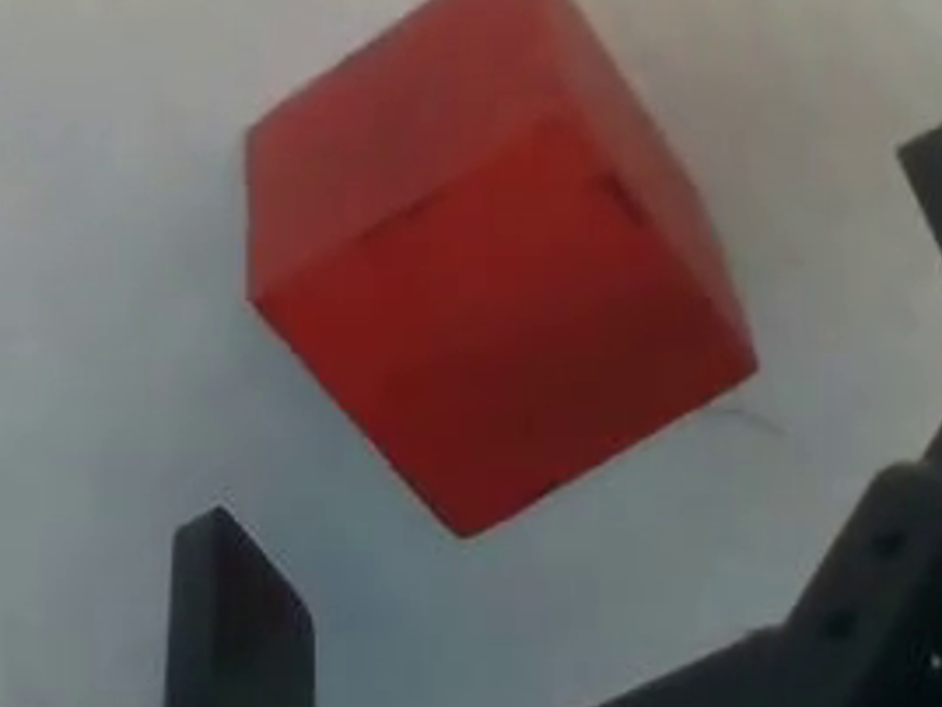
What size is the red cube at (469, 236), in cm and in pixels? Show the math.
True size ≈ 6.7 cm
Edges: (349, 56), (614, 452)
Apparent size = √((614 - 349)² + (452 - 56)²) = 476 px
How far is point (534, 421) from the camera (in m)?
0.29
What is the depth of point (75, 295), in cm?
32.7
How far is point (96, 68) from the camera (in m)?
0.30
